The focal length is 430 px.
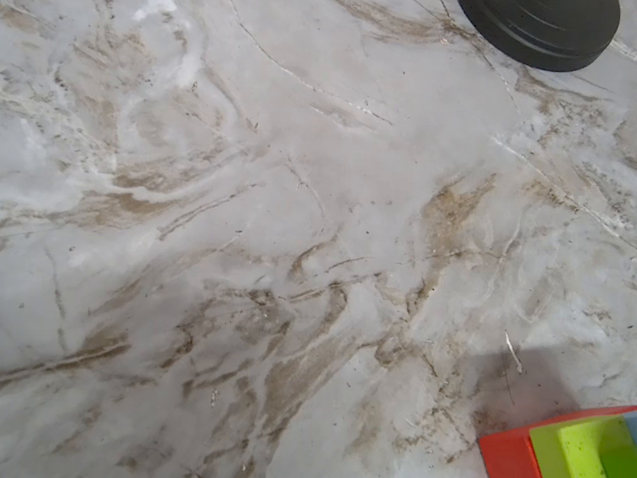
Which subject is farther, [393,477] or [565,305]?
[565,305]

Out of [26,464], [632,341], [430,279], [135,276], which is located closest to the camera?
[26,464]

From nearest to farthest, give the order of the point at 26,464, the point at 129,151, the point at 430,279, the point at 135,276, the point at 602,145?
1. the point at 26,464
2. the point at 135,276
3. the point at 129,151
4. the point at 430,279
5. the point at 602,145

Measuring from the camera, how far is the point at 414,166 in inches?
9.72

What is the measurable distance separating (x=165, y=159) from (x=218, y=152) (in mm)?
26

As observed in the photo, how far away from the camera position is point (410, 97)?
0.266 meters

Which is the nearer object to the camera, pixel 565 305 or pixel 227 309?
pixel 227 309

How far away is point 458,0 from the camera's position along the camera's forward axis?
310mm

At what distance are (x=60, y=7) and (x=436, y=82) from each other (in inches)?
8.39

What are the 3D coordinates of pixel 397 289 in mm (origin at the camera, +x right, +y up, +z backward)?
(36, -24, -214)

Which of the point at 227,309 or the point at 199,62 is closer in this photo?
the point at 227,309

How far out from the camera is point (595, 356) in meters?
0.234

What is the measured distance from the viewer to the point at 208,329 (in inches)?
7.06

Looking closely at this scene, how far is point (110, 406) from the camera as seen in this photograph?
0.513ft

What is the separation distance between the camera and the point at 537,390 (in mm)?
216

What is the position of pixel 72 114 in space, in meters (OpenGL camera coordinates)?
(-0.119, 0.056, -0.198)

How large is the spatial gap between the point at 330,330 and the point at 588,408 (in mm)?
131

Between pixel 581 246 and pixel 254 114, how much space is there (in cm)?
19.1

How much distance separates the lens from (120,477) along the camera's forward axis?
148mm

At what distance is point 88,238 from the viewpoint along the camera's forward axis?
0.585 ft

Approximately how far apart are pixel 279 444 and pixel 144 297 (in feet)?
0.265

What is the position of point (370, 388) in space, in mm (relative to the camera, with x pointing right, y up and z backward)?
(22, -62, -191)
